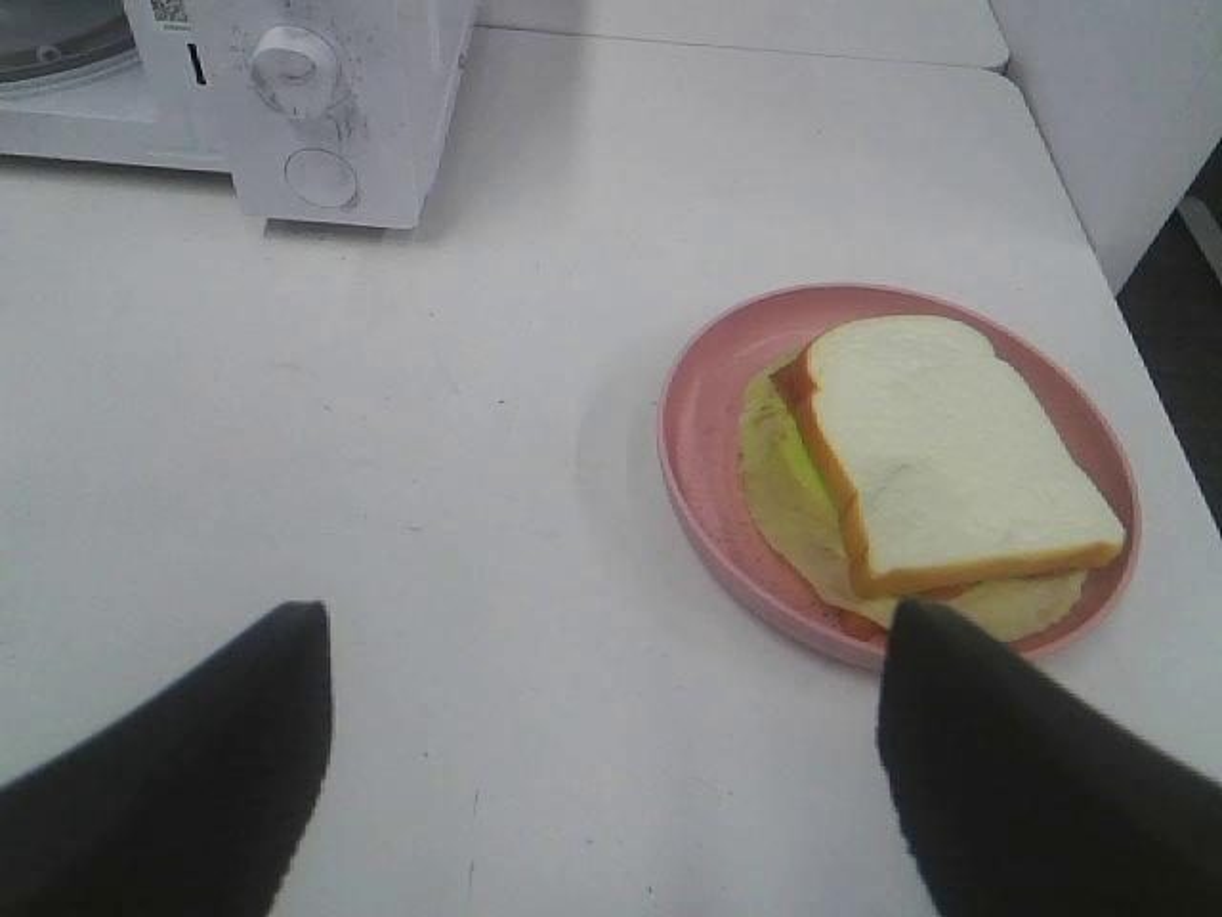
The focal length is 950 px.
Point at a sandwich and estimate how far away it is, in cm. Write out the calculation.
Position in the image: (905, 469)
Endpoints: (814, 340), (1016, 639)
Apparent span = sqrt((1016 - 814)^2 + (639 - 340)^2) = 361 px
Real span ≈ 14.9 cm
Distance from the camera = focal length * real span / apparent span = 950 * 14.9 / 361 = 39.2 cm
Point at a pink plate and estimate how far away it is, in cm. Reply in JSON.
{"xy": [770, 325], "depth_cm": 47.9}
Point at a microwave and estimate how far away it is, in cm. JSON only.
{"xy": [316, 100], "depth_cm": 43.5}
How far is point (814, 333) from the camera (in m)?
0.48
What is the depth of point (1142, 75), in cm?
53.2
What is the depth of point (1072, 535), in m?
0.38
